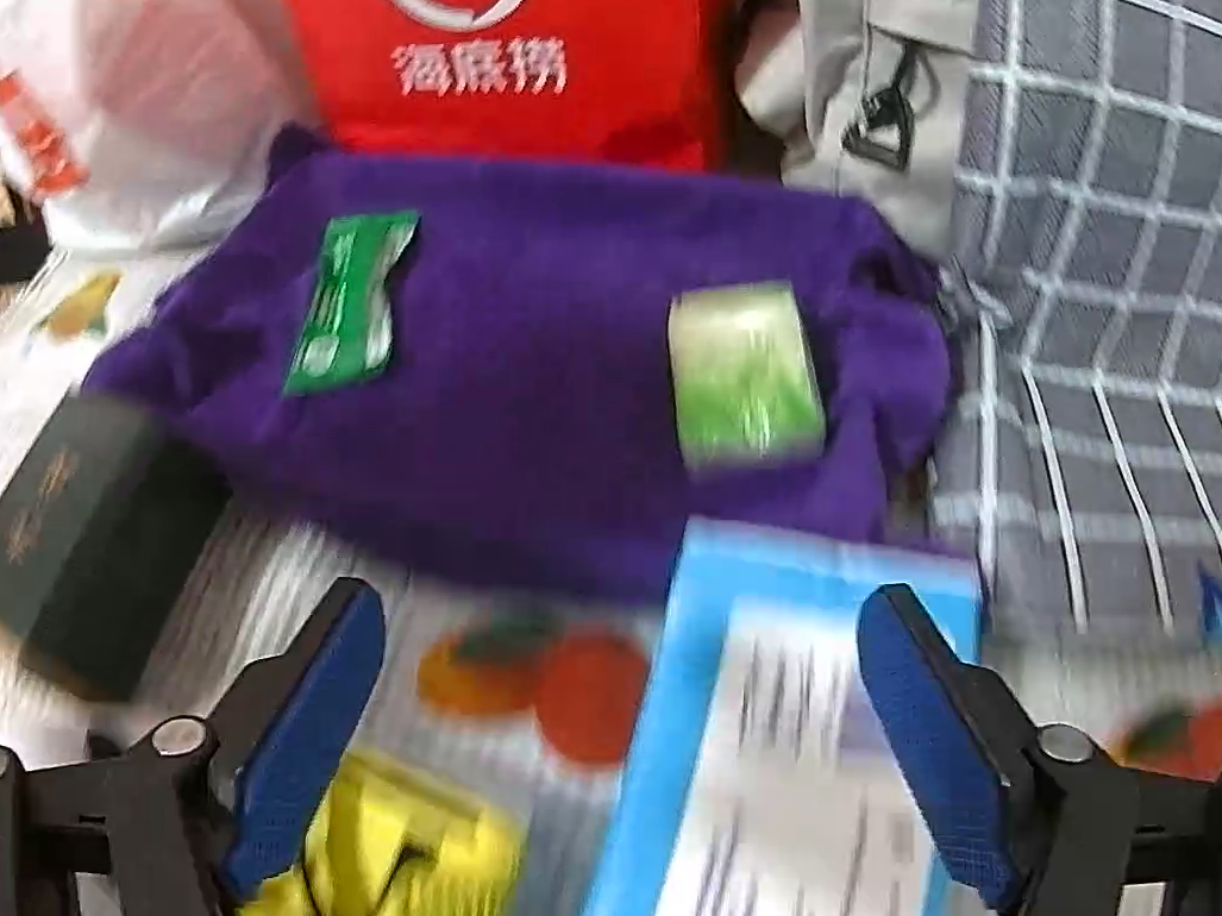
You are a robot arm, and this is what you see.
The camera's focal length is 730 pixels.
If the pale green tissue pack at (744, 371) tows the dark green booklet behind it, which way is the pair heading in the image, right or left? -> right
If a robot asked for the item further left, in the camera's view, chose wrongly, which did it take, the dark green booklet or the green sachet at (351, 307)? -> the green sachet
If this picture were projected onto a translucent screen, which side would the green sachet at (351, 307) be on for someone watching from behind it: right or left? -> right
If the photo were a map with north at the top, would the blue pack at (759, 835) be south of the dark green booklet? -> yes
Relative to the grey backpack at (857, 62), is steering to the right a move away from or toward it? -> toward
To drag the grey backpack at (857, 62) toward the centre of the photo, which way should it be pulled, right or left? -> left
